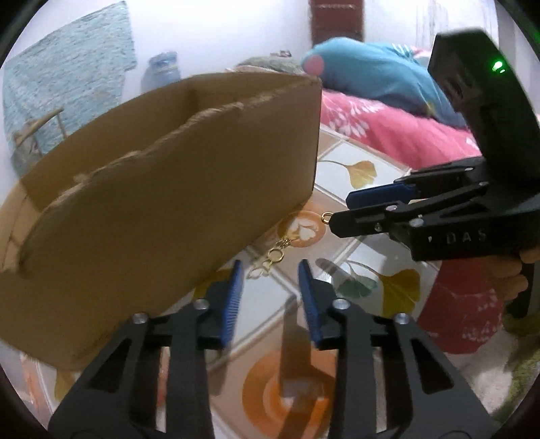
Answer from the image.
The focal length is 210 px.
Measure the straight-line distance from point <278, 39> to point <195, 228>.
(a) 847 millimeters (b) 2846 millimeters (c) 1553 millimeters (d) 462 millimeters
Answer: b
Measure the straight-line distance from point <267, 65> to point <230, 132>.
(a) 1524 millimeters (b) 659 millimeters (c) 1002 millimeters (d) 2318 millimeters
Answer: b
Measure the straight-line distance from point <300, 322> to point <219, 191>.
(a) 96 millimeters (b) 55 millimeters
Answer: a
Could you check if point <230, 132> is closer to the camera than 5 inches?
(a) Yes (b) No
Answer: a
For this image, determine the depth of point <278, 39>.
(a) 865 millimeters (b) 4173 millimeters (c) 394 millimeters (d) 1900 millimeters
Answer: d
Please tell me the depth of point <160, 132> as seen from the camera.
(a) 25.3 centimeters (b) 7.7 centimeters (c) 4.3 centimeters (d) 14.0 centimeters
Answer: a
